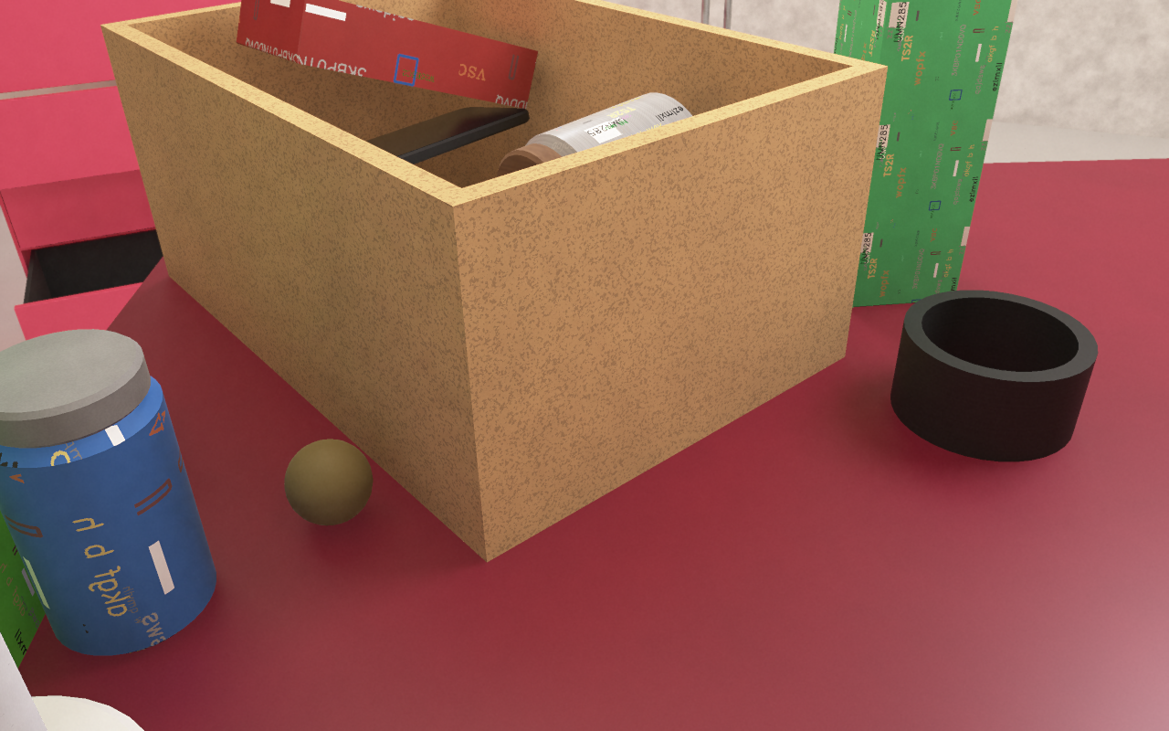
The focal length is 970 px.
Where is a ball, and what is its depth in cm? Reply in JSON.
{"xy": [328, 482], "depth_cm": 43.2}
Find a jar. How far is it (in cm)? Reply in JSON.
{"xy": [99, 492], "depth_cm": 34.7}
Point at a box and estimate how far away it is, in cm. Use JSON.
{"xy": [388, 48], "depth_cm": 58.2}
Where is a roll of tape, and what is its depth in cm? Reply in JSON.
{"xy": [986, 397], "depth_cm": 47.2}
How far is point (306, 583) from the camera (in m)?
0.424
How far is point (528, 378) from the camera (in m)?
0.403
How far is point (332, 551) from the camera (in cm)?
44.1
